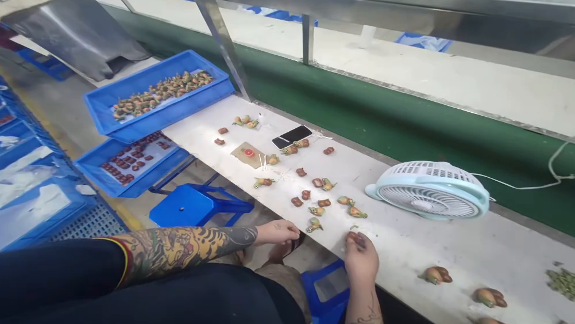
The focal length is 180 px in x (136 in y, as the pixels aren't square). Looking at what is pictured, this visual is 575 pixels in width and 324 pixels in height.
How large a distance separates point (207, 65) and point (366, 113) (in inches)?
32.79

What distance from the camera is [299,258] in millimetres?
1184

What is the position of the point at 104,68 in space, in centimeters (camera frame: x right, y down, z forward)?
(-109.3, -73.7, 100.4)

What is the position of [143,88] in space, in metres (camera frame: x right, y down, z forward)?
(-0.760, -0.511, 0.905)

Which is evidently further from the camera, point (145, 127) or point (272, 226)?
point (145, 127)

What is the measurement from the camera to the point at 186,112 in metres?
0.811

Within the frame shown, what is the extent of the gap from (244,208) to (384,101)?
1.188 metres

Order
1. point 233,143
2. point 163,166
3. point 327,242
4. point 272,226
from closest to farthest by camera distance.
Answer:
point 272,226
point 327,242
point 233,143
point 163,166

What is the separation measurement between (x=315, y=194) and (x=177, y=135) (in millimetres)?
676

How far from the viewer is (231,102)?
826 mm

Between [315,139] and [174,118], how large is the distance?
65.6 cm

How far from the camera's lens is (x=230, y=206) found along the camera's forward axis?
1.314 meters

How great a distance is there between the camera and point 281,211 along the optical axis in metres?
0.607

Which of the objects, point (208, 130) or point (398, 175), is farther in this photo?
point (208, 130)

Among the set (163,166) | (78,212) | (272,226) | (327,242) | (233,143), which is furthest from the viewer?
(78,212)

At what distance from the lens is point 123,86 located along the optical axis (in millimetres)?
853

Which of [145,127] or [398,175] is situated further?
[145,127]

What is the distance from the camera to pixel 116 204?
1624mm

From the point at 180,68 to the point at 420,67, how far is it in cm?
122.2

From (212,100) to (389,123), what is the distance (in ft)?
2.553

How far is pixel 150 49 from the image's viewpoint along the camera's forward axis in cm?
106.9

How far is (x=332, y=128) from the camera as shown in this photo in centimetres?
72.4

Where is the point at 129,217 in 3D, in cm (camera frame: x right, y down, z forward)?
(-134.1, 62.1, 152.6)
